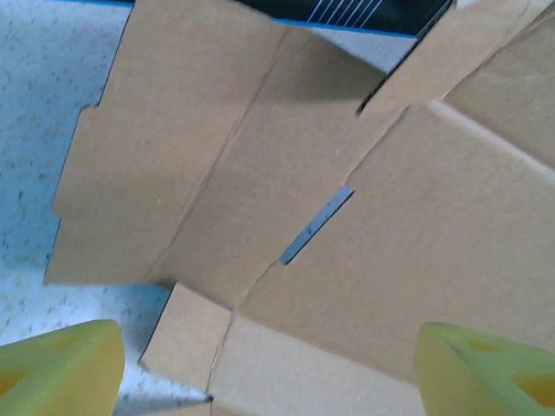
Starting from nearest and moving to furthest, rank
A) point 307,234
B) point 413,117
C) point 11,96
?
point 413,117 → point 307,234 → point 11,96

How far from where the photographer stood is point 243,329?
10.20 inches

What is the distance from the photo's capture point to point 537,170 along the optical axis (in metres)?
0.174

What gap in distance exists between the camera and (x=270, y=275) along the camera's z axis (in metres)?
0.233

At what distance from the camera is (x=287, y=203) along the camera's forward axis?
195mm

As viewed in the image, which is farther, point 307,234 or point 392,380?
point 392,380

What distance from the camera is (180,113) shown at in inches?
6.05

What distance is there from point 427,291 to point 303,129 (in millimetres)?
119

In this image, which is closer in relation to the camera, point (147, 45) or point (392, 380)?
point (147, 45)

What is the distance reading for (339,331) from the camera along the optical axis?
0.860 feet

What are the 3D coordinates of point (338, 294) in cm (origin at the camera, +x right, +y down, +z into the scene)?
(3.3, 4.7, 23.9)

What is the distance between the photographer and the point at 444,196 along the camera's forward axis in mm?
187

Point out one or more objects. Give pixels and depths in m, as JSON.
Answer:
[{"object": "paper box", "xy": [385, 221], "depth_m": 0.200}]

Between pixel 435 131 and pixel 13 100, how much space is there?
0.257 m

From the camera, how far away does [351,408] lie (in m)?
0.272

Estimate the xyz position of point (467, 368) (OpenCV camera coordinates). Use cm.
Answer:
(3.2, 2.7, 7.3)

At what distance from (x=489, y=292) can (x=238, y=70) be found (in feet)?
0.563
